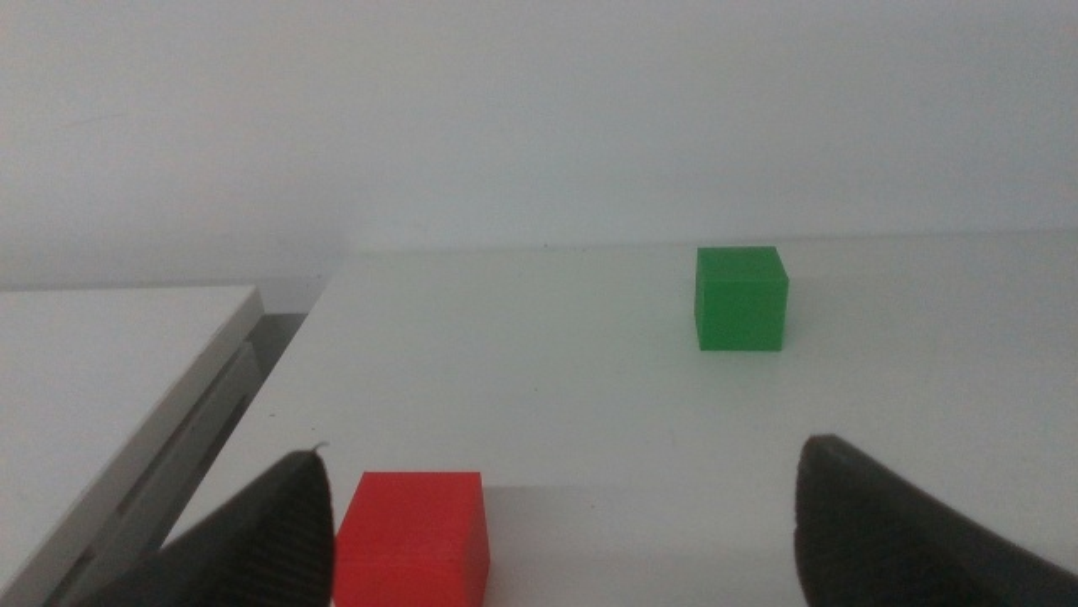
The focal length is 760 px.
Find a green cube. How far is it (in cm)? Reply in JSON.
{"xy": [743, 280], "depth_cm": 46.3}
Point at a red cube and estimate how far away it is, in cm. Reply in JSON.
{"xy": [413, 550], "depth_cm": 28.1}
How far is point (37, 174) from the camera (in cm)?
63.4
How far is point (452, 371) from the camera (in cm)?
48.5
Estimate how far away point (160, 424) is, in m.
0.470
